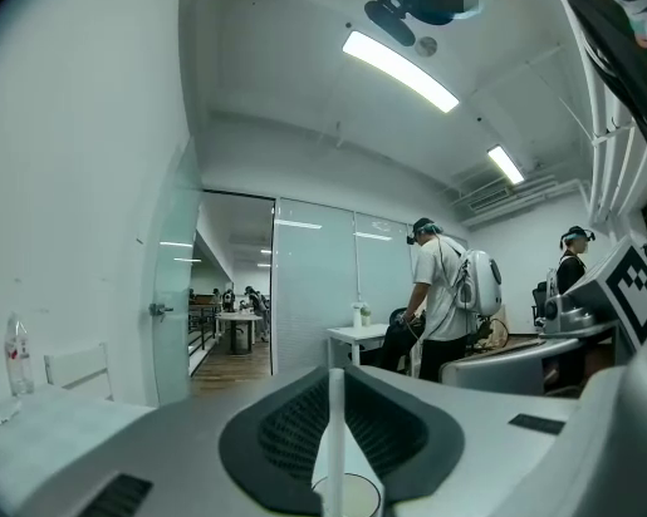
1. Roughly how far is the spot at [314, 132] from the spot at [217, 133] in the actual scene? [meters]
I'd say 1.298 meters.
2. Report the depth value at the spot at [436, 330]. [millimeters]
I'd estimate 987 millimeters.
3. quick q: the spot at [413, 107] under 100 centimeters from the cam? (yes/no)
no
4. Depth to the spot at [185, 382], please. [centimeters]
Roughly 127.6 centimeters from the viewpoint.
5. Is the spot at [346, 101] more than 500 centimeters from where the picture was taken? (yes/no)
no
